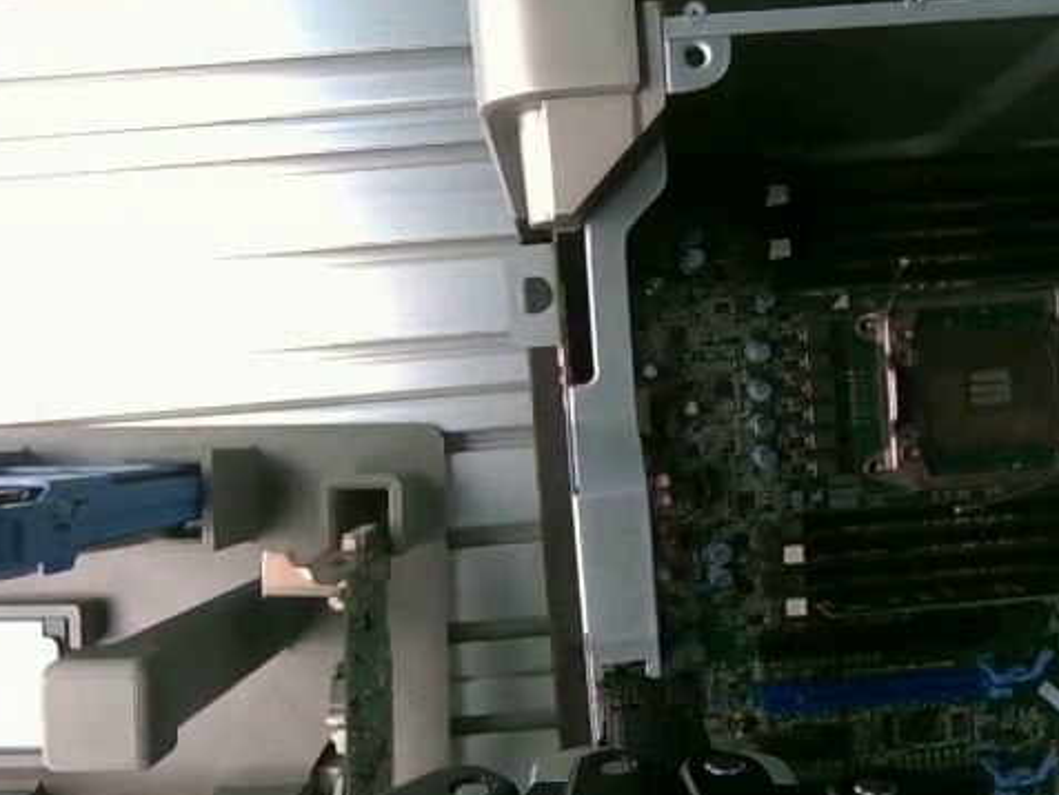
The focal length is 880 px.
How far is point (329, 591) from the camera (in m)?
0.24
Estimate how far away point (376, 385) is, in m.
0.36
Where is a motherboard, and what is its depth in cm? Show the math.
Pixel: (975, 420)
Endpoints: (972, 160), (972, 782)
Size in the image = 782 - 160 = 622 px
Physical size ≈ 24.8 cm
Distance = focal length * physical size / size in the image = 880 * 24.8 / 622 = 35.1 cm
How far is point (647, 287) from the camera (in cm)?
34.4
